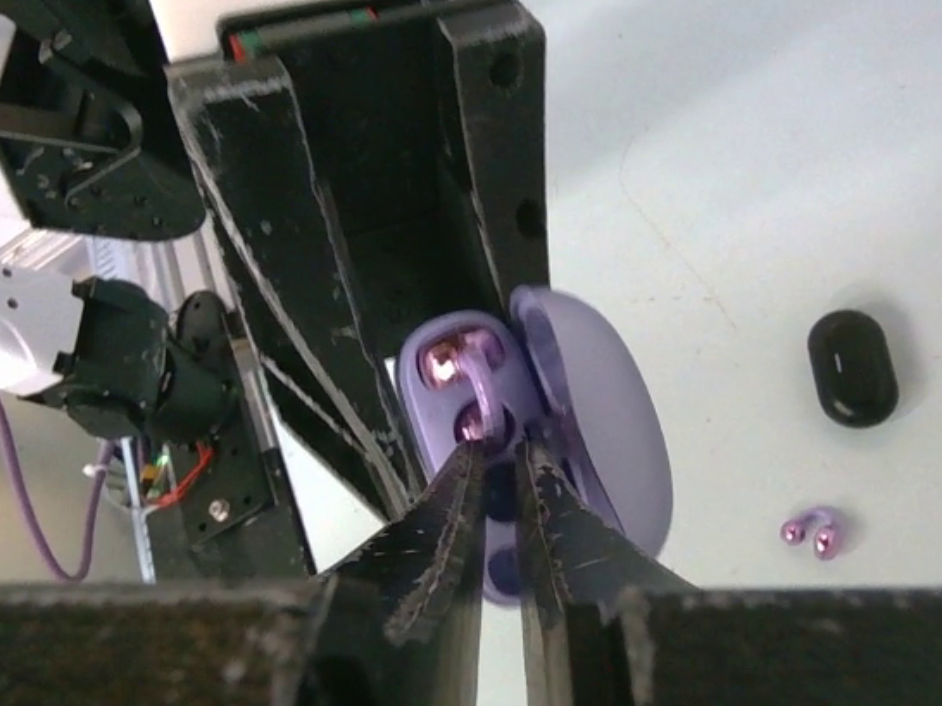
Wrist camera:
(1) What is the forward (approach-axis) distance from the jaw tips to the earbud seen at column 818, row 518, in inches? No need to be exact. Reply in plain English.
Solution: The fingertips would come level with the earbud seen at column 818, row 518 after a forward move of 4 in.
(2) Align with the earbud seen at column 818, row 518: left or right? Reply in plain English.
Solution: To center on the earbud seen at column 818, row 518, the arm must translate right.
